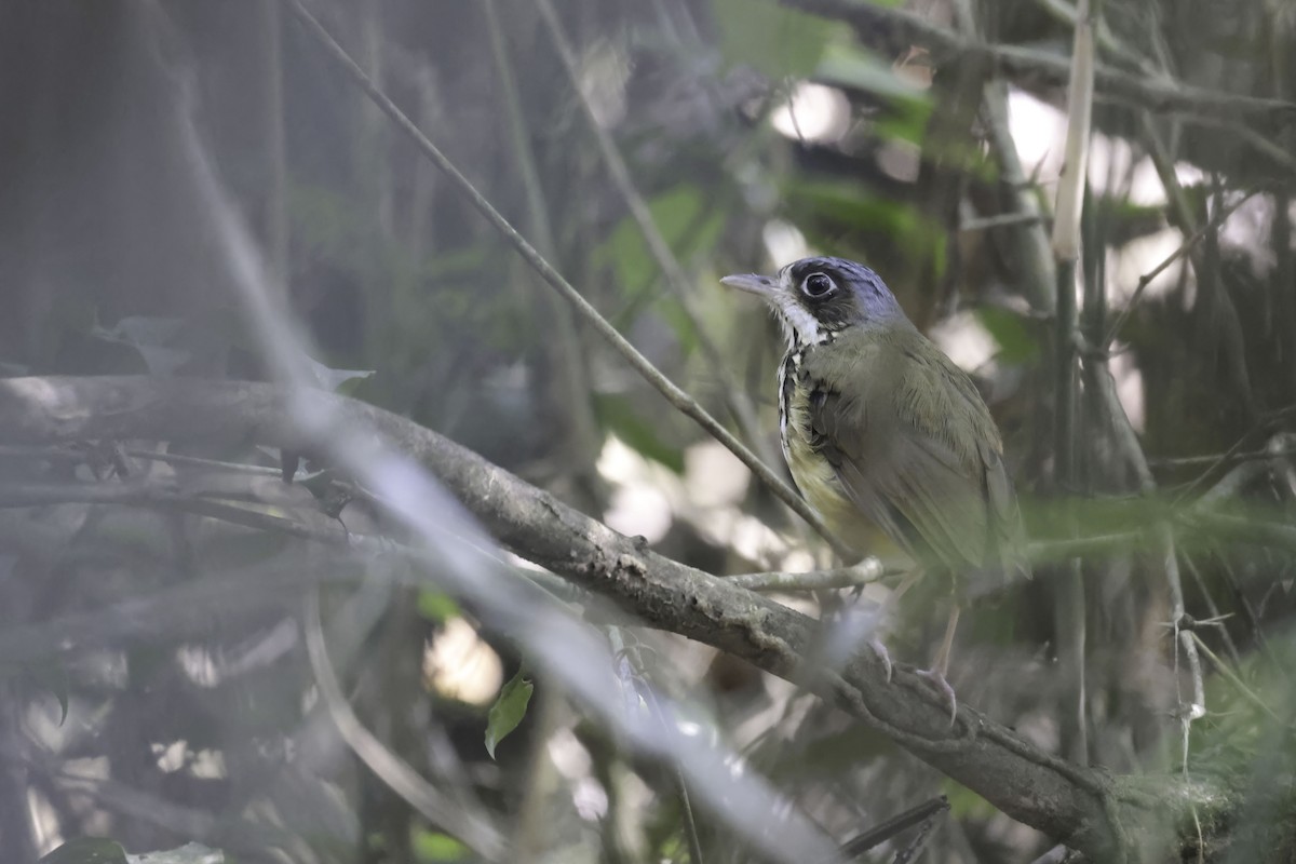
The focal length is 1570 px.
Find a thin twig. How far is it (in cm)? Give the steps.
Location: (389, 759)
Edges: (304, 628), (485, 858)
Span in the image = √((485 − 304)² + (858 − 628)²) = 293 px
True span ≈ 7.4 cm
Distance = focal length × true span / span in the image = 1570 × 7.4 / 293 = 39.7 cm
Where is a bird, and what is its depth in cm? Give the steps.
Location: (888, 432)
Edges: (791, 265), (954, 719)
Span in the image = √((954 − 791)² + (719 − 265)²) = 482 px
True span ≈ 13.0 cm
Distance = focal length × true span / span in the image = 1570 × 13.0 / 482 = 42.3 cm
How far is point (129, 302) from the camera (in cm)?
27.6
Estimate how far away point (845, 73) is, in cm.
49.6
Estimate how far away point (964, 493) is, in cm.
40.9
